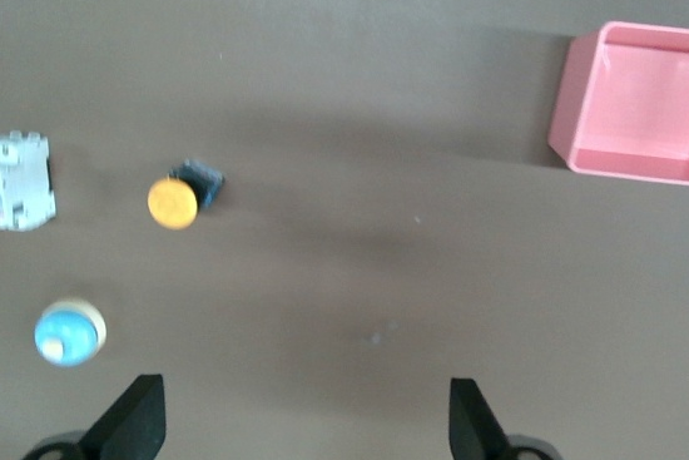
Would the gripper have to move left or right to meet the yellow cap? Answer: left
Say the depth of the yellow cap. Answer in centimeters. Answer: 38.2
What's the image-vertical offset of the yellow cap from the gripper's line in the wrist camera? Answer in centimeters. Answer: up by 4.6
